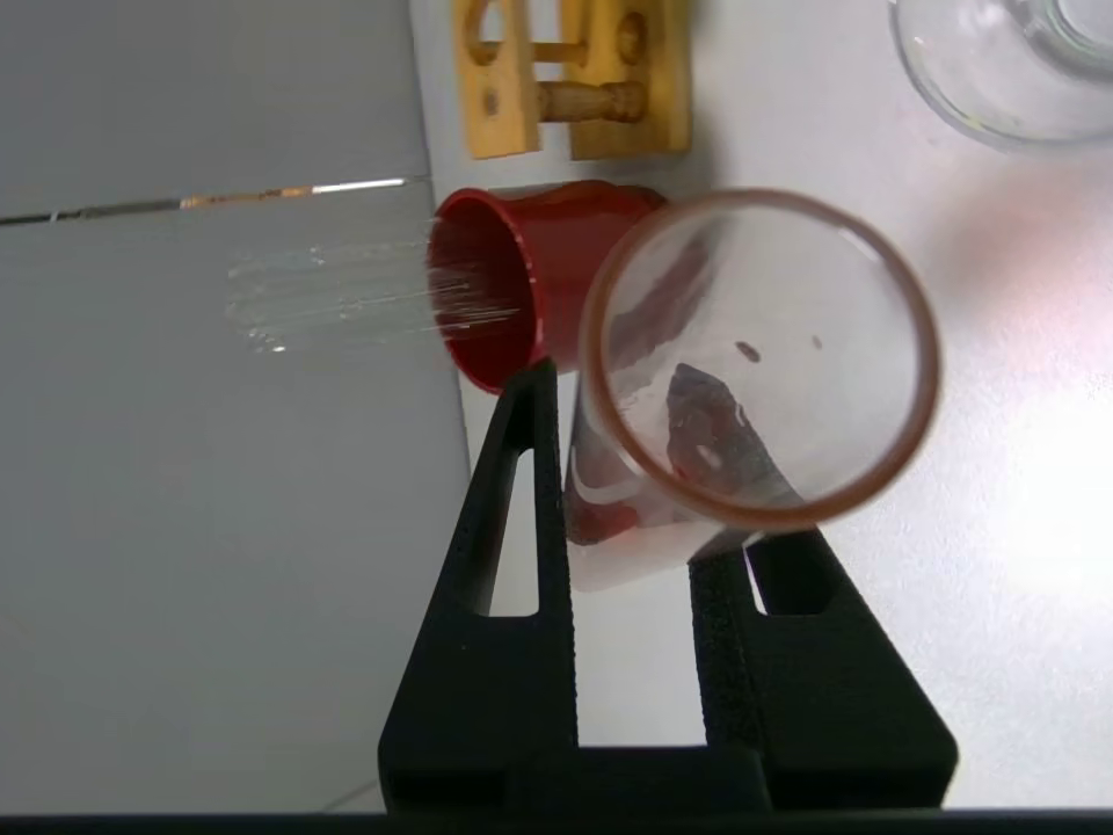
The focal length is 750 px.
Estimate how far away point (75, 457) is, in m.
0.39
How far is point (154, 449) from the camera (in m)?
0.41
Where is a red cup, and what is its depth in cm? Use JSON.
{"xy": [523, 241], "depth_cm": 26.3}
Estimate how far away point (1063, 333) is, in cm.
21.8
